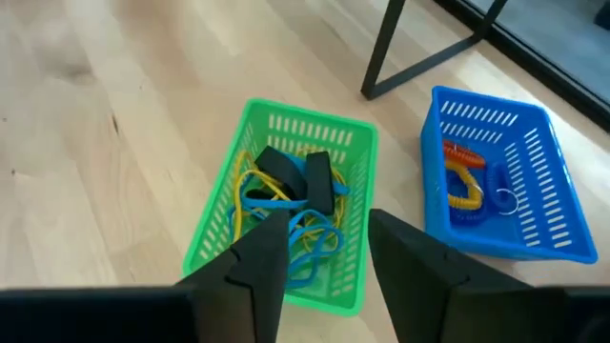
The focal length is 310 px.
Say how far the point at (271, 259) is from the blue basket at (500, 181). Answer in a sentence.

My estimate is 12.3 in.

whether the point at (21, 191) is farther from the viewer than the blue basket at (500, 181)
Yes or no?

no

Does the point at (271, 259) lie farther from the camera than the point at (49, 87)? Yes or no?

no

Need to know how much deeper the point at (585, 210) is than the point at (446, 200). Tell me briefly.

2.9 in, approximately.

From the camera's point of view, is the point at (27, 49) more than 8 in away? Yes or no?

yes

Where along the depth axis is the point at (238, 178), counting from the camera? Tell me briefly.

Maybe 9.5 in.

